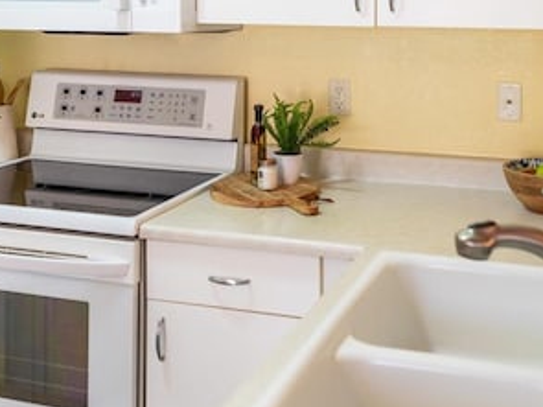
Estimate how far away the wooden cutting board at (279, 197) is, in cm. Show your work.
Edges: (211, 185), (321, 199)
Real size ≈ 29.0 cm
Apparent size = √((321 - 211)² + (199 - 185)²) = 111 px
Focal length ≈ 900 px
Distance = focal length × real size / apparent size = 900 × 29.0 / 111 = 235.1 cm
